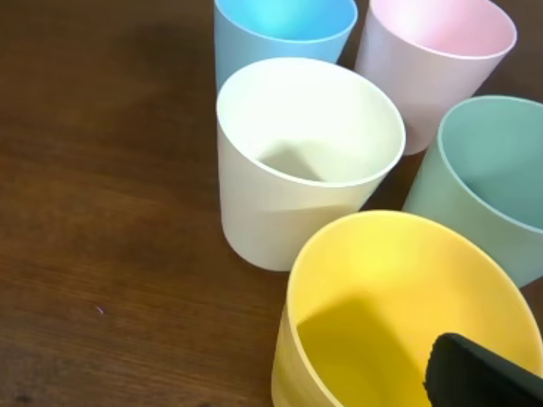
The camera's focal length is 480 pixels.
Suppose the photo is turned upside down. Does the blue cup at pixel (284, 9) end up nearer the top than the yellow cup at pixel (396, 282)?

No.

If the arm must grab whichever item is horizontally nearer the left edge of the image, which does it take, the blue cup at pixel (284, 9) or the pink cup at pixel (437, 37)?

The blue cup.

Would a depth camera at this viewpoint give the pink cup at pixel (437, 37) a lesser depth reading than the yellow cup at pixel (396, 282)?

No.

A gripper sweeps horizontally across the image from the left edge to the right edge. Which does it pass first, the blue cup at pixel (284, 9) or the yellow cup at pixel (396, 282)?

The blue cup.

If x-coordinates increased from the right edge toward the left edge, would the teal cup at pixel (526, 183) have a lower x-coordinate than the yellow cup at pixel (396, 282)?

Yes.

For someone standing opposite the camera and facing it, is the teal cup at pixel (526, 183) to their right or left of the pink cup at pixel (437, 37)?

Left.

